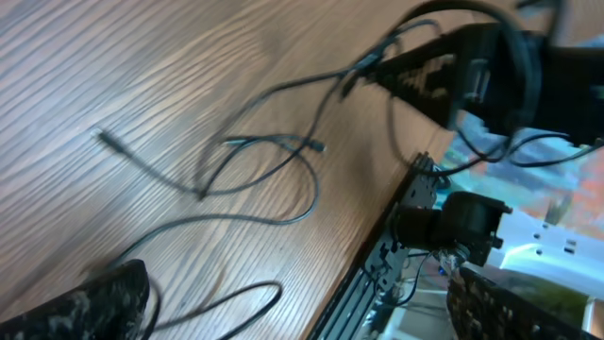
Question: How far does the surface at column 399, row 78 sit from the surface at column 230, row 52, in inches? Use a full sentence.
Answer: Measured point to point, the surface at column 230, row 52 and the surface at column 399, row 78 are 8.9 in apart.

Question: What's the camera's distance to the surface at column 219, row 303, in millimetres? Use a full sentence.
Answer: In this image, the depth of the surface at column 219, row 303 is roughly 350 mm.

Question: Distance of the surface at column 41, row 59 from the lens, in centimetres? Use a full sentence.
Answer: The depth of the surface at column 41, row 59 is 27.4 cm.

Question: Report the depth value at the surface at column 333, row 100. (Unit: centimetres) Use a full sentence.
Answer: From where the picture was taken, the surface at column 333, row 100 is about 46.3 cm away.

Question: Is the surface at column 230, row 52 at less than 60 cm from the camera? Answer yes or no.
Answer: yes

